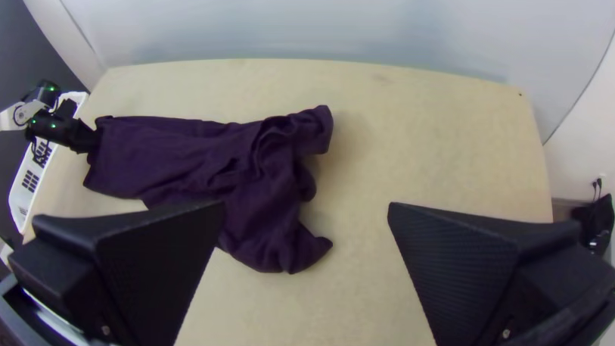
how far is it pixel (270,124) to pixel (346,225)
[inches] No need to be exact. 6in
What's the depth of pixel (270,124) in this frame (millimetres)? 314mm
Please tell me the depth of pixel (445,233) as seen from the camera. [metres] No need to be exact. 0.07m
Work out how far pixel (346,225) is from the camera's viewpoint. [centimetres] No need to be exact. 33cm
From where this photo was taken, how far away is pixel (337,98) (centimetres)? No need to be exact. 42cm
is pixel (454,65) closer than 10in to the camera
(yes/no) no
